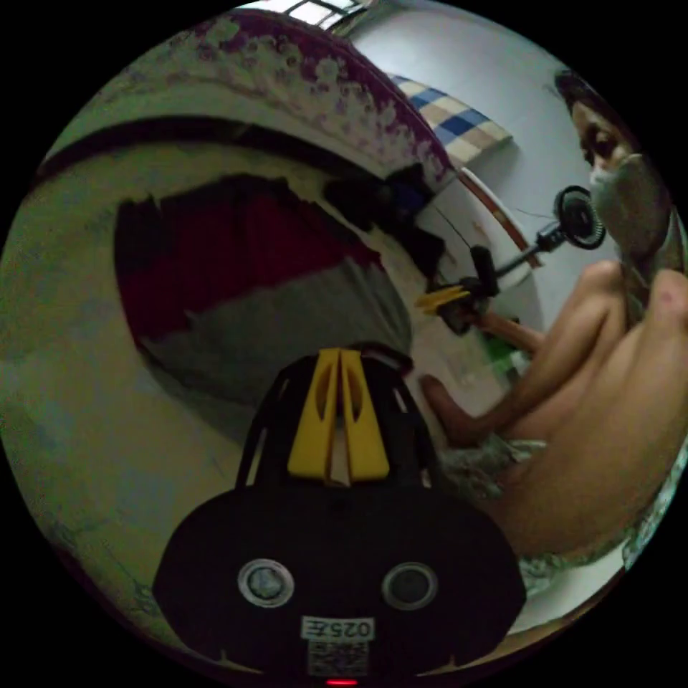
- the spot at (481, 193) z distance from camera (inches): 31.5
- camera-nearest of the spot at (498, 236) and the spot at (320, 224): spot at (320, 224)
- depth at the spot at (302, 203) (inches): 23.7
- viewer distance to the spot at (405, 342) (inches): 24.2
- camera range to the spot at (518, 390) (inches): 14.4
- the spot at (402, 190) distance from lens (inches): 37.0
